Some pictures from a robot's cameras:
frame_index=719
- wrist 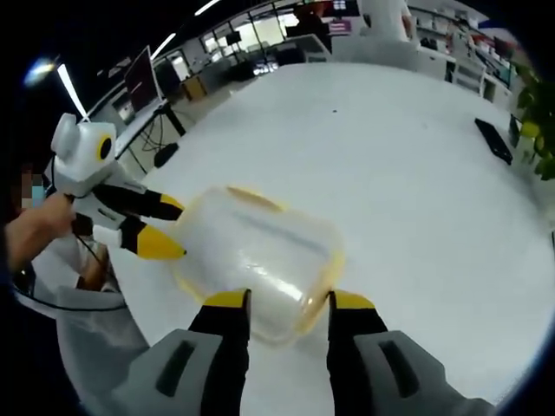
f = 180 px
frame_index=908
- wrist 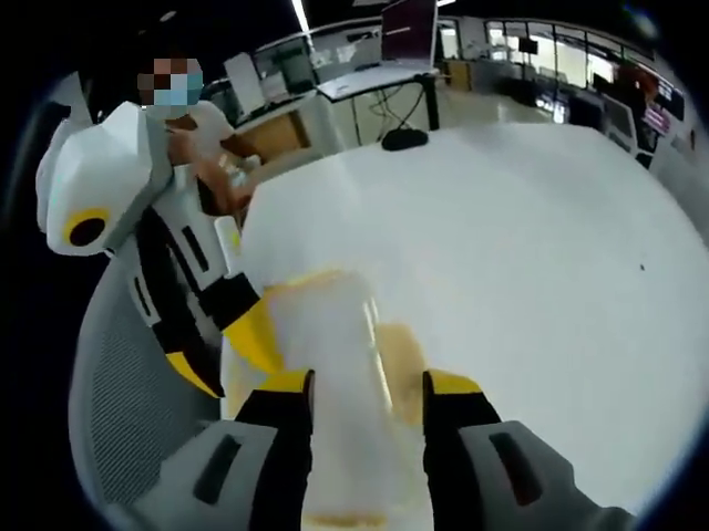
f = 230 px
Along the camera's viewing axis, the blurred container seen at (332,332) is 0.223 metres out.
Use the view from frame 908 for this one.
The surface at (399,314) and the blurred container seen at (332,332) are 0.067 metres apart.
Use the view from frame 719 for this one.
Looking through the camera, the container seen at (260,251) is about 0.200 metres away.
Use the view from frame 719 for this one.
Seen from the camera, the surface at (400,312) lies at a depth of 0.140 metres.
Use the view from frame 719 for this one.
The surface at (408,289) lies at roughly 0.150 metres from the camera.
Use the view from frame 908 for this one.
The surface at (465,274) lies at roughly 0.227 metres from the camera.
